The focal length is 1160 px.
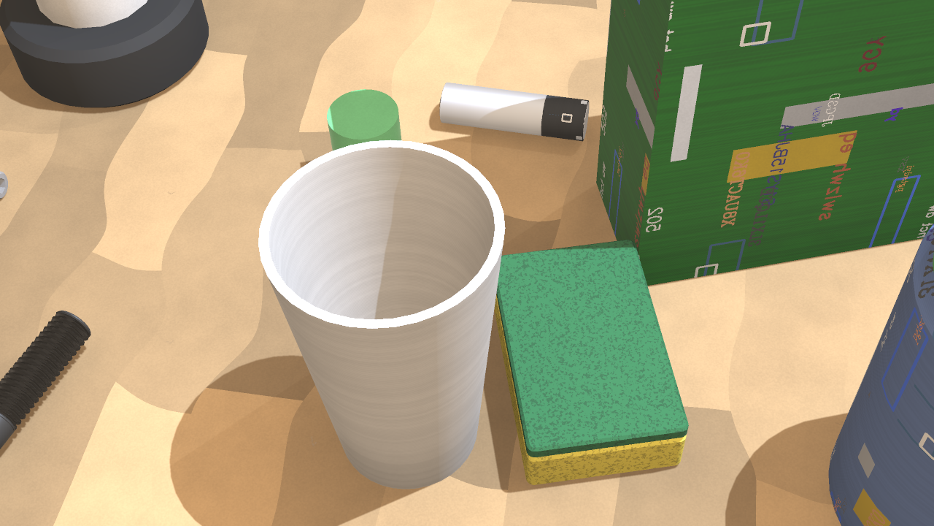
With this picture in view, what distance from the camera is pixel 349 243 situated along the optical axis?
38.4 centimetres

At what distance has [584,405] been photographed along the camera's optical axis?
40.0 cm

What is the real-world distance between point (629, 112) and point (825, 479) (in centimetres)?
14.9

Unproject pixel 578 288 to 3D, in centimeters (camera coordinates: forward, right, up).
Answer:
(43.2, 4.2, -0.9)

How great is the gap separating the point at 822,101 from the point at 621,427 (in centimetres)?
13.3

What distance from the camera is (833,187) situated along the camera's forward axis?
17.24 inches

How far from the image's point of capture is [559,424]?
396mm

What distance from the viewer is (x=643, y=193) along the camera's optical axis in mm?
423

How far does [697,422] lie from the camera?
42.5cm

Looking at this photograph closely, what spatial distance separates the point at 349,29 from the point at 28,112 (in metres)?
0.16

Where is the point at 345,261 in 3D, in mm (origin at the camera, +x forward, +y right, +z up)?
(389, -41, 0)

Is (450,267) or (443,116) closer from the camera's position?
(450,267)

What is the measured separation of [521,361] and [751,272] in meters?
0.12

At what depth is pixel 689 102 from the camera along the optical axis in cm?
38.8

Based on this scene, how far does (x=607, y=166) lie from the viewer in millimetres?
474

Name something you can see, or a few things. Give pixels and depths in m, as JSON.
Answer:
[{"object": "battery", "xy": [514, 111], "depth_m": 0.509}, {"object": "sponge", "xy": [587, 364], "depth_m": 0.411}]

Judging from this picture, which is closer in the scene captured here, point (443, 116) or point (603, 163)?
point (603, 163)

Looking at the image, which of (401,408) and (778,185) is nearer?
(401,408)
